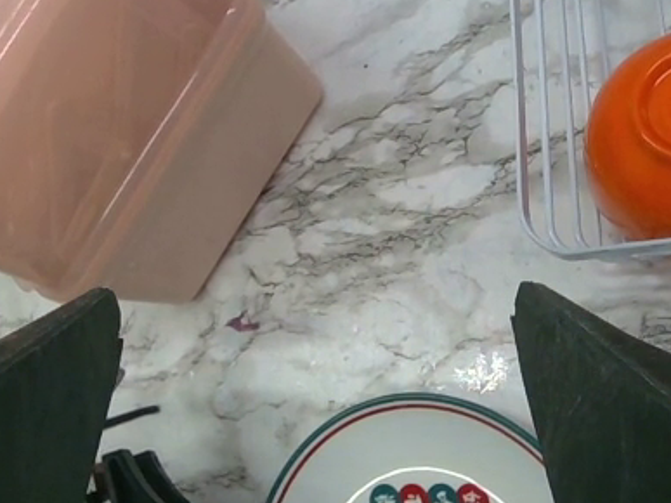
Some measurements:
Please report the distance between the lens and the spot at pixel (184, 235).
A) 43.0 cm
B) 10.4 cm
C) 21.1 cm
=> A)
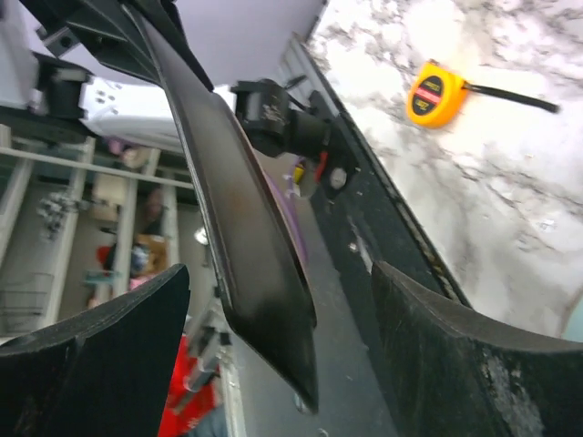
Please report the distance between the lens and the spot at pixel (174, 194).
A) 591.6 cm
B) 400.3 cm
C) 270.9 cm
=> C)
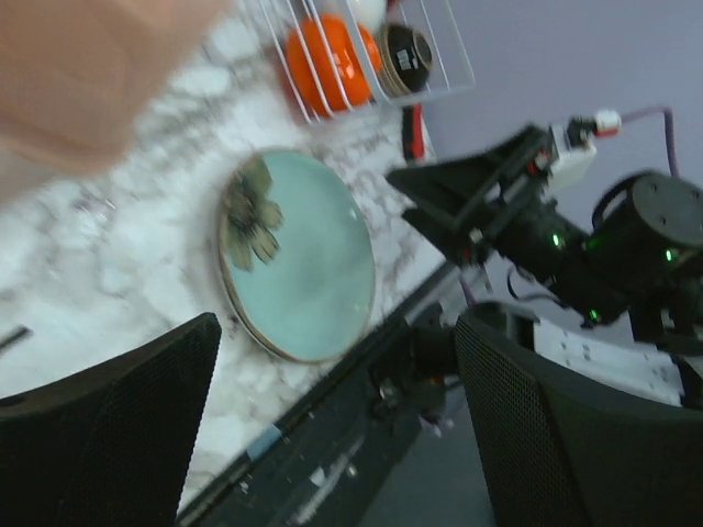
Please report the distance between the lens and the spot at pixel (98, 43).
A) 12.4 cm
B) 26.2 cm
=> A)
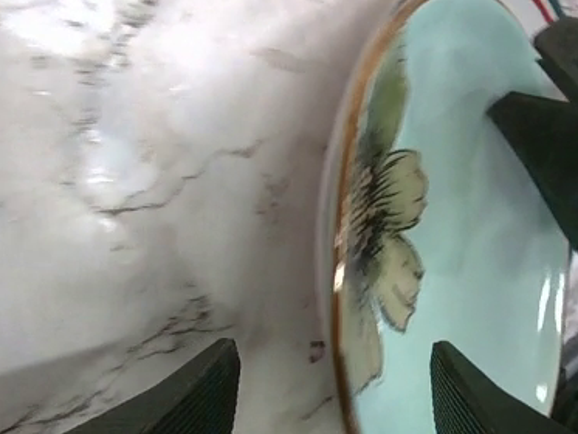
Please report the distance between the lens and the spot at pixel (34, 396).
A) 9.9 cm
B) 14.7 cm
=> B)
